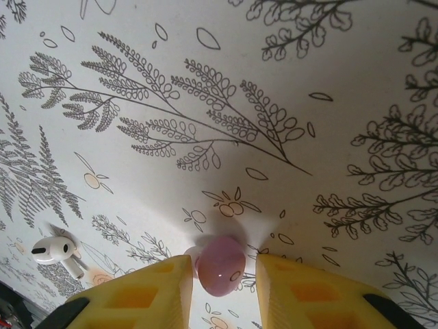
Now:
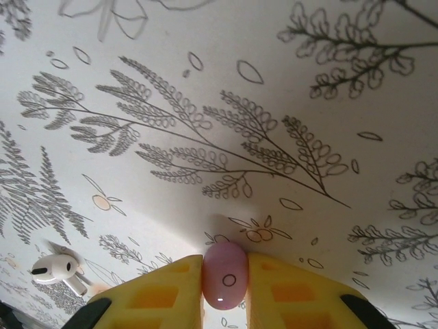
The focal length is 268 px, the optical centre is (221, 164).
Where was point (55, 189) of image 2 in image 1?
[53, 169]
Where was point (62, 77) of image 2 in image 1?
[53, 55]
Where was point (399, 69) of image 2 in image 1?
[339, 25]
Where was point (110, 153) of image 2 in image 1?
[96, 129]
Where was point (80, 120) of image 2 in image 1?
[70, 98]
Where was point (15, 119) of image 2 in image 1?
[17, 100]
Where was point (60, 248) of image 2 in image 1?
[59, 231]
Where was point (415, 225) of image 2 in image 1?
[374, 192]
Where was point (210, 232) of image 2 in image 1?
[187, 208]
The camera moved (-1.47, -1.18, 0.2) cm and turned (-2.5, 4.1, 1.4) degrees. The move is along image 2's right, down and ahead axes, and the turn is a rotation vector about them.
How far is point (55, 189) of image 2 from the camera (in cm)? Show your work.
Match in image 1: (53, 169)
Lens distortion: small
Without the rotation = (53, 169) rotated by (2.5, -4.1, -1.4) degrees = (25, 162)
Shift in x = 25 - 55 = -30 px
Pixels from centre = 25 - 221 = -196 px
Depth = (focal length × move right - pixels from centre × move ahead) / shift = (268 × (-1.47) - (-196) × 0.2) / (-30) = (-393.96 - (-39.2)) / (-30) = -354.76 / (-30) = 11.8 cm
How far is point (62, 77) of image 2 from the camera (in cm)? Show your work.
Match in image 1: (53, 55)
Lens distortion: small
Without the rotation = (53, 55) rotated by (2.5, -4.1, -1.4) degrees = (18, 40)
Shift in x = 18 - 62 = -44 px
Pixels from centre = 18 - 221 = -203 px
Depth = (focal length × move right - pixels from centre × move ahead) / shift = (268 × (-1.47) - (-203) × 0.2) / (-44) = (-393.96 - (-40.6)) / (-44) = -353.36 / (-44) = 8.0 cm
